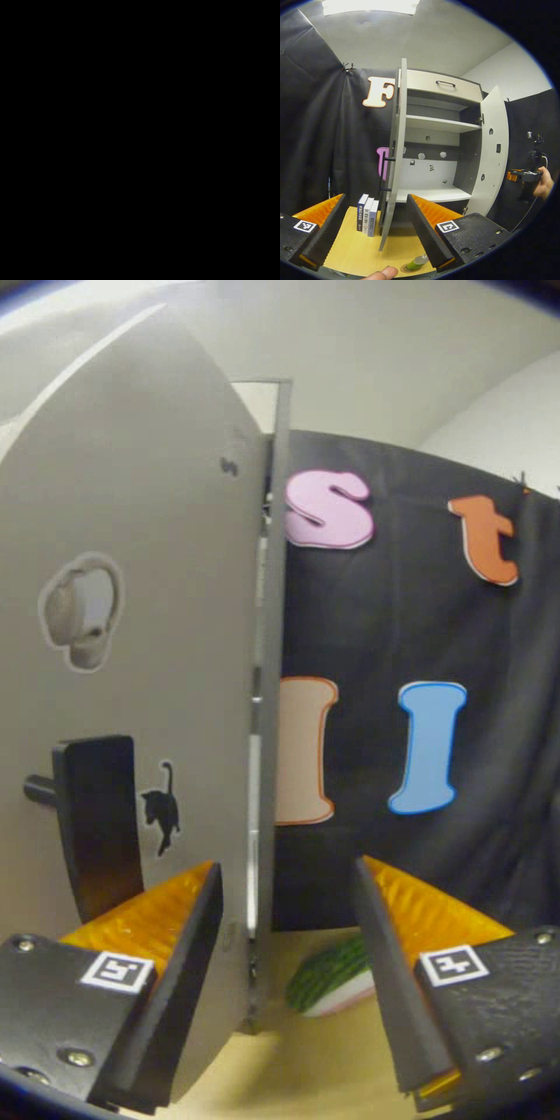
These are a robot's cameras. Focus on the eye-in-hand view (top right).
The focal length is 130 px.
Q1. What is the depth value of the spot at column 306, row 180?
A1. 0.402 meters.

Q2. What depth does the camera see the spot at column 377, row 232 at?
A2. 0.508 meters.

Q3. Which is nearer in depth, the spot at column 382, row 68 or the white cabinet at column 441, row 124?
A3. The white cabinet at column 441, row 124.

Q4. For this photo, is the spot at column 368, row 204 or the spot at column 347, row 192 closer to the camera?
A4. The spot at column 368, row 204.

